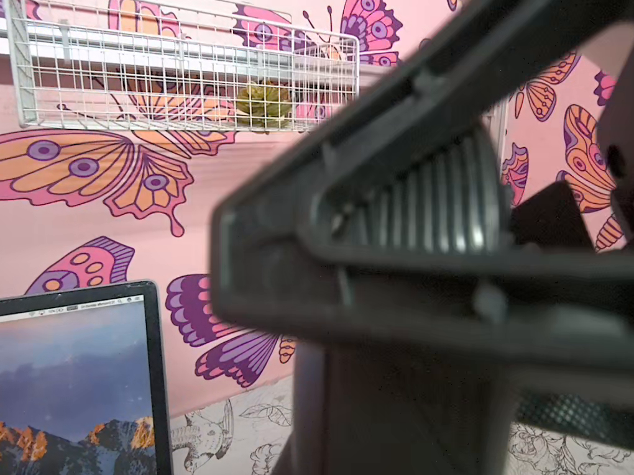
The distance between the lens and the spot at pixel (114, 256) is 50.6 cm.
Out of the spot at pixel (99, 226) and the spot at pixel (202, 325), the one further from the camera is the spot at pixel (202, 325).
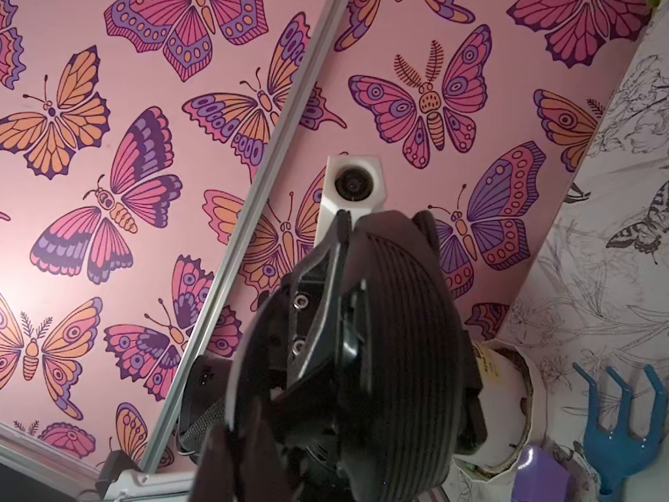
The distance between the lens and the spot at pixel (36, 370) is 68.8 cm.
Out of the spot at pixel (536, 89) and the spot at pixel (483, 395), the one further from the camera is the spot at pixel (536, 89).
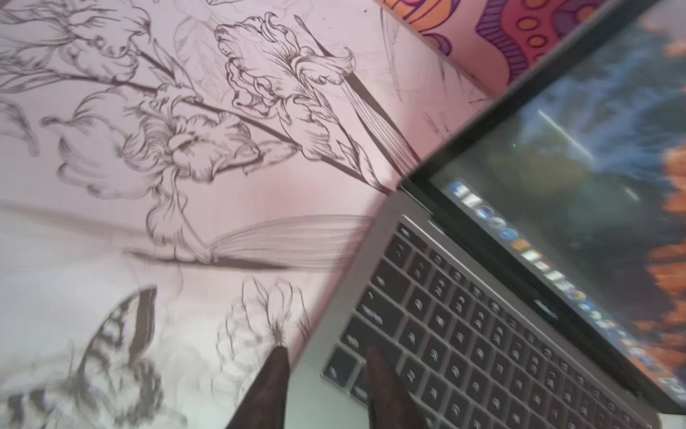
The distance between the lens and the spot at pixel (514, 318) is 20.1 cm.
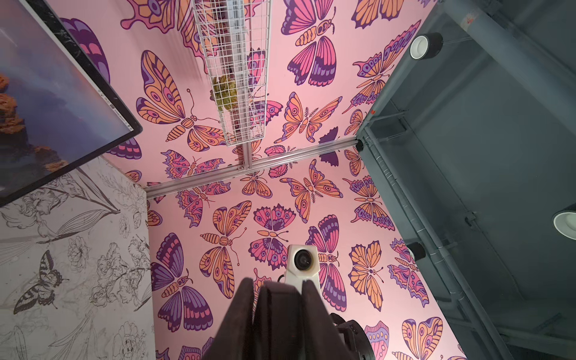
The distance between the lens and the spot at pixel (474, 32) is 116.1 cm.
